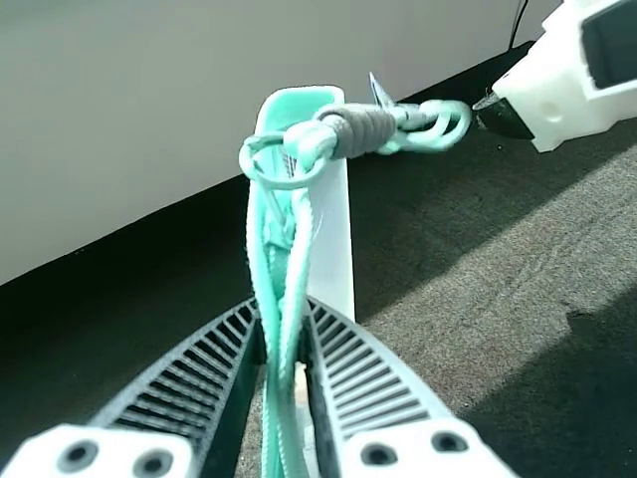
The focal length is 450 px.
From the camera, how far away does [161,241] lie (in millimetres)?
474

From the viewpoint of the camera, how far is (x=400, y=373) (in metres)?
0.097

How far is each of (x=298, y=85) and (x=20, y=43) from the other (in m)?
0.251

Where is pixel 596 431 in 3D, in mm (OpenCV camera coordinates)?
(170, 118, 275)

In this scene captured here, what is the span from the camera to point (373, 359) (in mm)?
104

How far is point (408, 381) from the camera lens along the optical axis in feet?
0.310

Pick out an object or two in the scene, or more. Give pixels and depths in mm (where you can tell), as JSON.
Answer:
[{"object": "teal zipper", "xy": [272, 270], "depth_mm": 130}, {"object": "pull cord", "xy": [368, 126]}]

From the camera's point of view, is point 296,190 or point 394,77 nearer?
point 296,190

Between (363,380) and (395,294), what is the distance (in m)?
0.284

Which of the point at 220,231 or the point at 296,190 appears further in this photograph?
the point at 220,231

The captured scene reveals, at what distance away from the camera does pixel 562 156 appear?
48.2cm

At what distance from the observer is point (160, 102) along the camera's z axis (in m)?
0.425

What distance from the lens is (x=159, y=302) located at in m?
0.407

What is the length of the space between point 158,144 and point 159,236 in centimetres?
9.8

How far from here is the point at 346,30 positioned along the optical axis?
0.485m

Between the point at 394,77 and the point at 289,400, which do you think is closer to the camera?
the point at 289,400

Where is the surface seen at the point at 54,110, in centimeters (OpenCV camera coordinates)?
(-22.6, -10.9, 38.5)

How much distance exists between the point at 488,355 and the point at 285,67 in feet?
1.106
